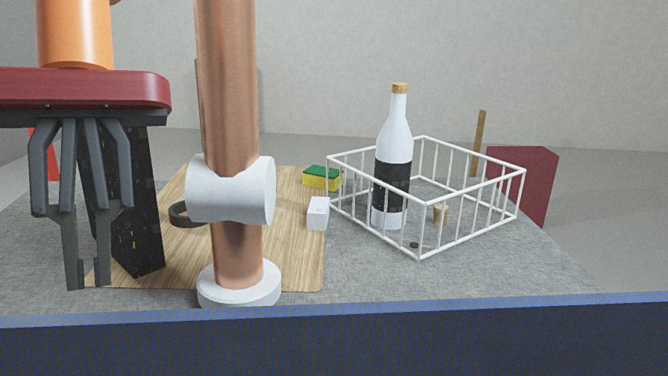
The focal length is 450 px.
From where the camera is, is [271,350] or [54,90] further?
[271,350]

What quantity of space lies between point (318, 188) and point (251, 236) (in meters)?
0.490

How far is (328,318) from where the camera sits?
19.68 inches

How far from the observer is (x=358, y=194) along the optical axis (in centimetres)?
111.6

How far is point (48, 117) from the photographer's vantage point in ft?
0.978

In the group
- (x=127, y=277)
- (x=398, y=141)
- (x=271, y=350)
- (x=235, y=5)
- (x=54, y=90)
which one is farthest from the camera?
(x=398, y=141)

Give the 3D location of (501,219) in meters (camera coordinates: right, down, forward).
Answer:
(0.366, 0.069, 0.991)

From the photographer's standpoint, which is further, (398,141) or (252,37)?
(398,141)

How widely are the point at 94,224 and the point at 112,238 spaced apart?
0.306 feet

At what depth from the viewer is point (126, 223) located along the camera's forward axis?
0.734 m

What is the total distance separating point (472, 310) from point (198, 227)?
0.623 metres

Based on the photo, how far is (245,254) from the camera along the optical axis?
2.227 ft

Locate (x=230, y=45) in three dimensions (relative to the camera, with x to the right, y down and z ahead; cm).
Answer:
(-12.9, -17.9, 56.8)

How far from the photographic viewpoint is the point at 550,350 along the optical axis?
55.2 centimetres

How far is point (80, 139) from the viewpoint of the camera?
30.90 inches

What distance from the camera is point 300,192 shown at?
1.133 metres

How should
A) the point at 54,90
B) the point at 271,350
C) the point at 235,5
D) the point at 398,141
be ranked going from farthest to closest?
the point at 398,141, the point at 235,5, the point at 271,350, the point at 54,90

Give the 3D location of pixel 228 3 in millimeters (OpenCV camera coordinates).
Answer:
(-128, -224, 551)

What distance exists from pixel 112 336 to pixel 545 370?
510mm

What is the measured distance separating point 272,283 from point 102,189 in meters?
0.444

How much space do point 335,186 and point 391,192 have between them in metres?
0.234

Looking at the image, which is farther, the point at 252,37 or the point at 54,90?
the point at 252,37

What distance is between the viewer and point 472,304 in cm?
52.3
